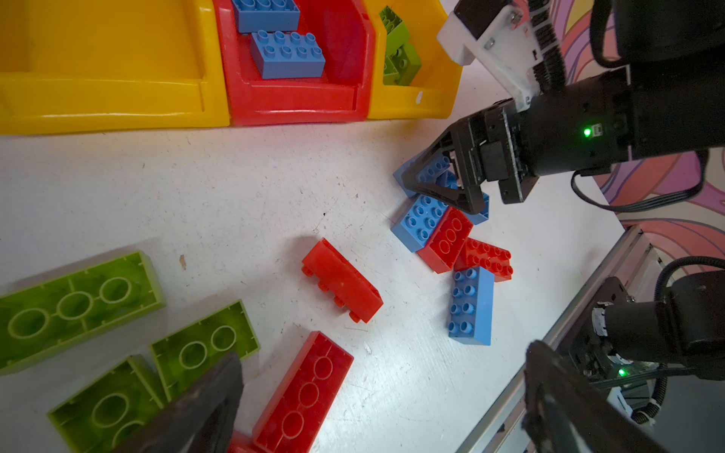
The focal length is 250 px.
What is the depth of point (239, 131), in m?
0.220
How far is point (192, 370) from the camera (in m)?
0.141
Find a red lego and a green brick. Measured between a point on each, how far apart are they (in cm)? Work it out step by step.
Red lego: at (341, 279), depth ≈ 18.1 cm
Green brick: at (187, 353), depth ≈ 14.3 cm
Difference across the image ≈ 8.9 cm
Depth difference = 18.1 - 14.3 = 3.8 cm
Straight-line distance = √(difference across the image² + depth difference²) = √(8.9² + 3.8²) = 9.7 cm
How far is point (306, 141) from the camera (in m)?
0.245
